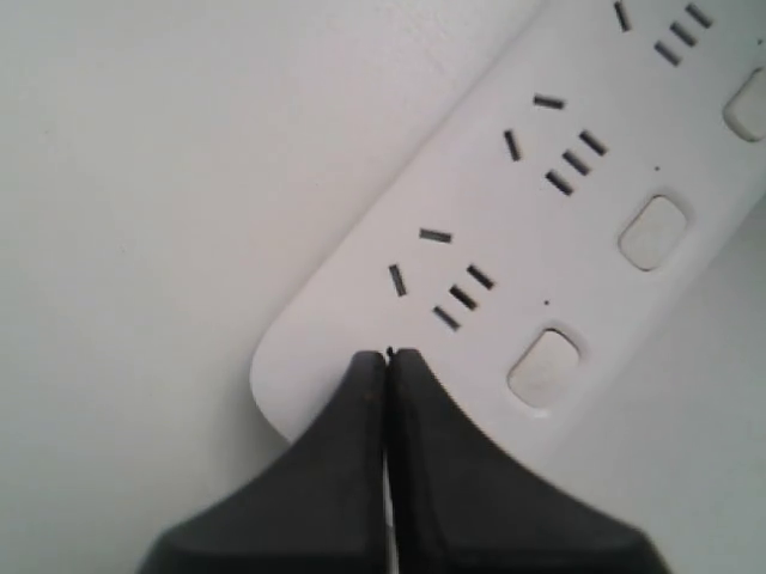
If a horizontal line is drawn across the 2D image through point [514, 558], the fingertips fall above it.
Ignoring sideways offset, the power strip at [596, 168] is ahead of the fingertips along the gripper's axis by 0.035 metres.
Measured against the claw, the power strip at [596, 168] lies right.
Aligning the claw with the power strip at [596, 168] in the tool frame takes 0.048 metres right and 0.044 metres up.
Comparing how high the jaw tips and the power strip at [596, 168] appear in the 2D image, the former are lower.
